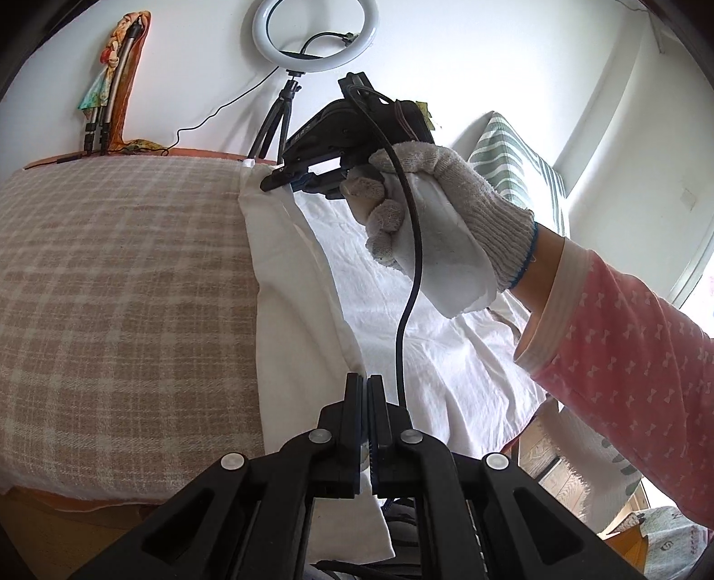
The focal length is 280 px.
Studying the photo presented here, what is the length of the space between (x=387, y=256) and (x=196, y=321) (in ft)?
0.515

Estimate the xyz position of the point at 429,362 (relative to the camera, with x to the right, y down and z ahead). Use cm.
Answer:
(6.5, 6.5, 23.9)

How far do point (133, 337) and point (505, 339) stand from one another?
17.34 inches

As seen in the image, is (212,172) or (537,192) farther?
(537,192)

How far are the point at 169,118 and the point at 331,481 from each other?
0.702 m

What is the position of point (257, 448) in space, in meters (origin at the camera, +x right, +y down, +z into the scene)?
(-0.063, 0.098, 0.146)

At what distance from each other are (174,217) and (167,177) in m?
0.147

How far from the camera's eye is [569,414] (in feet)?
1.341

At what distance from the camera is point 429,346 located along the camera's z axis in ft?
0.867

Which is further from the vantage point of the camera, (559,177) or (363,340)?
(559,177)

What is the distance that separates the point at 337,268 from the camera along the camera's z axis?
324 mm

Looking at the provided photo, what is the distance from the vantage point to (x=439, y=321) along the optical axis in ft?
1.065

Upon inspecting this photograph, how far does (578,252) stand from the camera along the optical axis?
148mm

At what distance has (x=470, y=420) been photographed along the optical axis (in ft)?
0.760

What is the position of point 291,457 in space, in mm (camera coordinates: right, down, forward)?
(-18, 46, 65)

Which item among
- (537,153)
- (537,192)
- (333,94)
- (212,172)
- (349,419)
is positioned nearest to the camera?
(349,419)

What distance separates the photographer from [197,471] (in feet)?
0.383

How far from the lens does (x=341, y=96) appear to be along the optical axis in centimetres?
55.3

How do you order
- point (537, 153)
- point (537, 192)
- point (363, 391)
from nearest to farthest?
point (363, 391) → point (537, 192) → point (537, 153)

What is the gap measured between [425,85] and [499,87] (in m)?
0.278

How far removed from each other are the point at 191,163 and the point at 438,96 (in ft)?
2.090

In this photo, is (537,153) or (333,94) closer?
(333,94)

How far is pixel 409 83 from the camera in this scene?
1.861 ft
